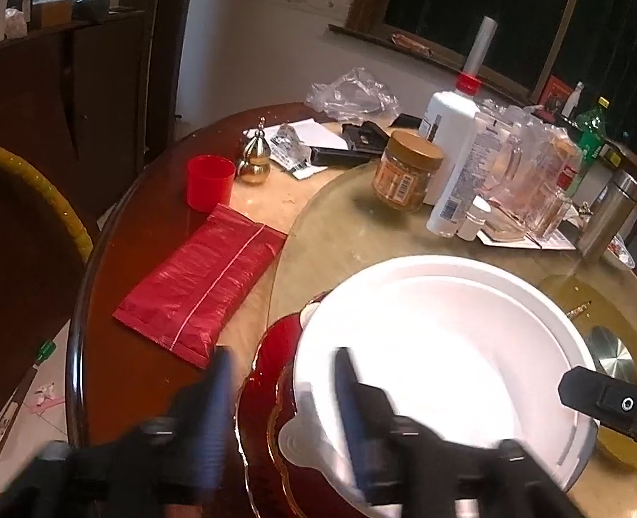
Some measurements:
Does the gap between the lens and the spot at pixel x=330, y=70 exceed 66 cm? Answer: yes
Report the depth value at the white bowl at x=440, y=365. In centimeters, please. Answer: 18.4 cm
If I'm looking through this camera, how far away is the spot at pixel x=584, y=277, in centimeters? Answer: 52.7 cm
How far into the scene is the spot at pixel x=139, y=78, counting from the camera, in centimeters? Answer: 116.7 cm
